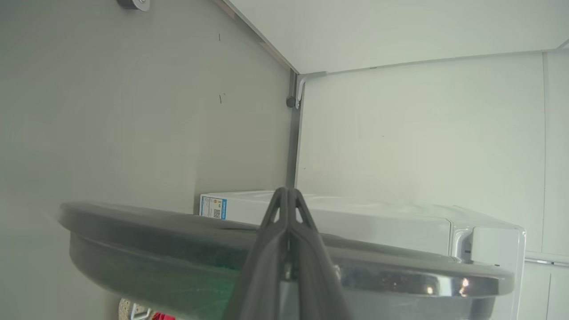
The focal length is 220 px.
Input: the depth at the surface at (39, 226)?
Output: about 0.367m
